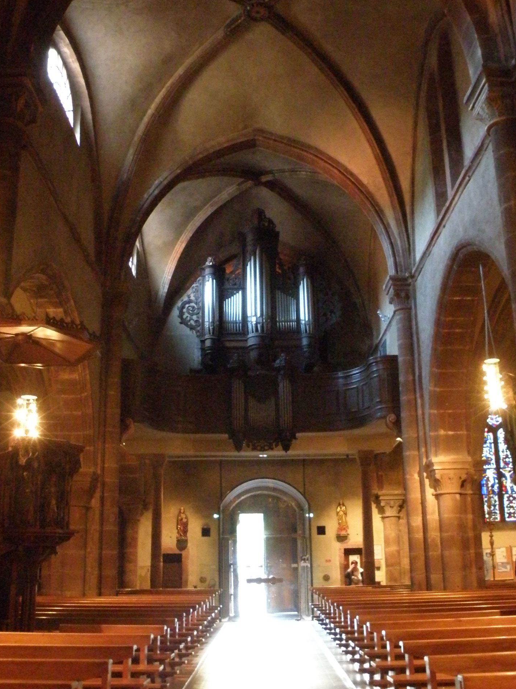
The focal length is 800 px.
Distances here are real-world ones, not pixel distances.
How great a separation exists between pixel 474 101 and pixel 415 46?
5.08 meters

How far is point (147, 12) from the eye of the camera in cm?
1462

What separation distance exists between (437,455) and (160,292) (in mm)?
10905

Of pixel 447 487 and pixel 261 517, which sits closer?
pixel 447 487

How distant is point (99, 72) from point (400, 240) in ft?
23.5

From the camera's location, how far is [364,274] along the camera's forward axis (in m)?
23.6

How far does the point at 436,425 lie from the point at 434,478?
104 centimetres

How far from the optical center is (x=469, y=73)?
13.2m

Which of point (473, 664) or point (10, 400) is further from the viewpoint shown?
point (10, 400)

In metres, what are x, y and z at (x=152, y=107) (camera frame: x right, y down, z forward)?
(-2.17, -4.85, 16.27)

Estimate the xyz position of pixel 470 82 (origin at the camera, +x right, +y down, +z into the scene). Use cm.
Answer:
(354, -436, 1321)

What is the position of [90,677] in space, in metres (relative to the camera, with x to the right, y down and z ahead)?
(-0.90, 1.78, 4.30)

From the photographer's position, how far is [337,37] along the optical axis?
15.5 m

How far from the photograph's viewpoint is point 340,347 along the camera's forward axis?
24208mm

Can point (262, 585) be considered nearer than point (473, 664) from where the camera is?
No

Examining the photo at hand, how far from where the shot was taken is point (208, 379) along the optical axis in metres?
20.7

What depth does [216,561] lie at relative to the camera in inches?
960

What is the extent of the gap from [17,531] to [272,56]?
11768 mm

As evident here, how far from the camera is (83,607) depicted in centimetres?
1033

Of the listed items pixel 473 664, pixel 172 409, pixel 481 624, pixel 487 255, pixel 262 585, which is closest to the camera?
pixel 473 664

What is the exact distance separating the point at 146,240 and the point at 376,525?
10984 millimetres

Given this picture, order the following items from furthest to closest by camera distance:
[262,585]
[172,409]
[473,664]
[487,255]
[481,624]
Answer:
1. [262,585]
2. [172,409]
3. [487,255]
4. [481,624]
5. [473,664]

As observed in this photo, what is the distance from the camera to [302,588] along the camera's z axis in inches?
951
